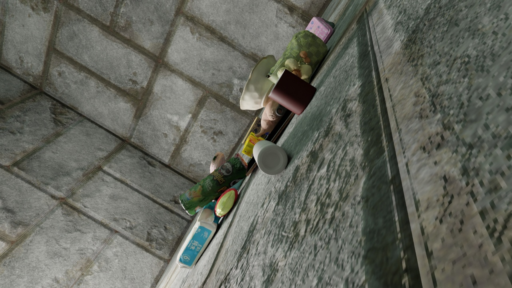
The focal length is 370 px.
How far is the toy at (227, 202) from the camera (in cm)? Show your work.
Opposite edges: (235, 188), (216, 216)
True size parallel to the image plane ≈ 9.3 cm
Size in pixels = √((235 - 216)² + (216 - 188)²) = 34 px
Depth = focal length · true size / size in pixels = 370 · 9.3 / 34 = 101.2 cm
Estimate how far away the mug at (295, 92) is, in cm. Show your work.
Opposite edges: (275, 83), (308, 104)
True size parallel to the image plane ≈ 9.0 cm
Size in pixels = √((308 - 275)² + (104 - 83)²) = 39 px
Depth = focal length · true size / size in pixels = 370 · 9.0 / 39 = 85.4 cm
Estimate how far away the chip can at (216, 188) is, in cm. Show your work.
Opposite edges: (182, 208), (245, 162)
True size parallel to the image plane ≈ 22.8 cm
Size in pixels = √((245 - 182)² + (208 - 162)²) = 78 px
Depth = focal length · true size / size in pixels = 370 · 22.8 / 78 = 108.2 cm
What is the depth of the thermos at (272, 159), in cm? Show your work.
Opposite edges: (253, 156), (287, 157)
True size parallel to the image plane ≈ 6.9 cm
Size in pixels = √((287 - 253)² + (157 - 156)²) = 34 px
Depth = focal length · true size / size in pixels = 370 · 6.9 / 34 = 75.1 cm
